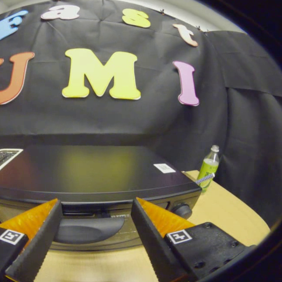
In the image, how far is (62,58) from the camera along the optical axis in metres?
0.478

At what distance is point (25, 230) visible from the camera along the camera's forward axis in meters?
0.054

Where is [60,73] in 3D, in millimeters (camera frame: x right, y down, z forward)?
(-315, -348, 480)

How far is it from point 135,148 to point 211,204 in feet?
1.222

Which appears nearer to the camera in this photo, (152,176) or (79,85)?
(152,176)

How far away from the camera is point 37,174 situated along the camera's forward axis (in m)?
0.161

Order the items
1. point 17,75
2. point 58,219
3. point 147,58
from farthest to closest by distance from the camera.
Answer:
point 147,58
point 17,75
point 58,219

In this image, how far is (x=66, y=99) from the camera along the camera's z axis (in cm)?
50.0

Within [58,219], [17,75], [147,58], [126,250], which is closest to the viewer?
[58,219]

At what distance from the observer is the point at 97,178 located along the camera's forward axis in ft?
0.603

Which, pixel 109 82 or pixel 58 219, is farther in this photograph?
pixel 109 82

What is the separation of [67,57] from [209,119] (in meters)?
0.871

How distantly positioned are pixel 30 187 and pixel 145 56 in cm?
80.3

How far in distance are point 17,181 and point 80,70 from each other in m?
0.578

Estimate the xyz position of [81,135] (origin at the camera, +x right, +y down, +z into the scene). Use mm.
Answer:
(-235, -28, 534)

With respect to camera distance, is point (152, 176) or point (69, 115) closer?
point (152, 176)

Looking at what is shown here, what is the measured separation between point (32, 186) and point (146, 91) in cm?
62.4

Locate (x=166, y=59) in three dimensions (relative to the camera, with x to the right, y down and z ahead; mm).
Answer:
(189, -523, 684)

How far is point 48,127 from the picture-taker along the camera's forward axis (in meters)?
0.477

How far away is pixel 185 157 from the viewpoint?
79.4 centimetres

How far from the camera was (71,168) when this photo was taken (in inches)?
7.89

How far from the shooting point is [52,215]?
0.287 feet

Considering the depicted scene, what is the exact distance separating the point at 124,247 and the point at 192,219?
22.9cm
